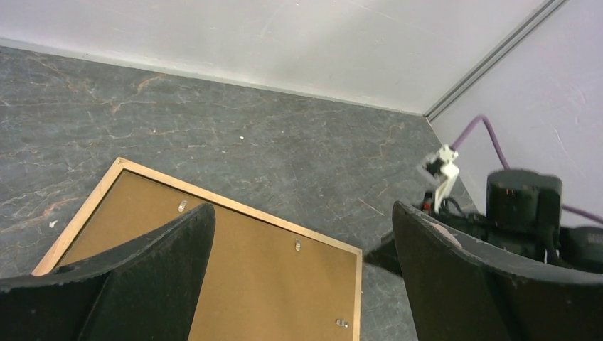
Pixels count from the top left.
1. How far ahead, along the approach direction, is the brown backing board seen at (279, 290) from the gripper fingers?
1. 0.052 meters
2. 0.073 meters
2
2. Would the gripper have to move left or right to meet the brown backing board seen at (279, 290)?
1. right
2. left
2
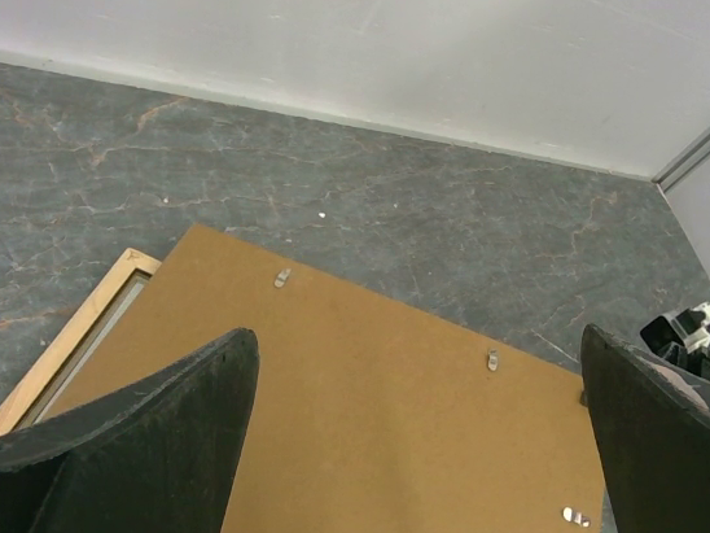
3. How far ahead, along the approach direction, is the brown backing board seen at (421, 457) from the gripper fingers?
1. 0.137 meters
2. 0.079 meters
2
